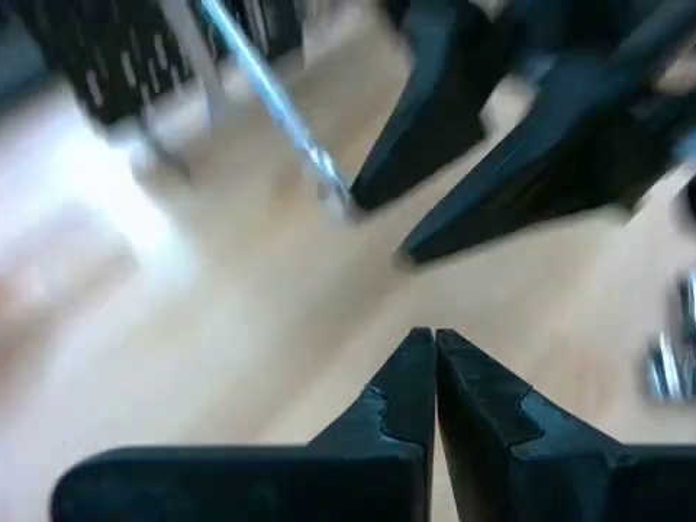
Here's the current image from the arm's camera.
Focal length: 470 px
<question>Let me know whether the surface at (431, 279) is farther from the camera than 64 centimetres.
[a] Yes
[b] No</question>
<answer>b</answer>
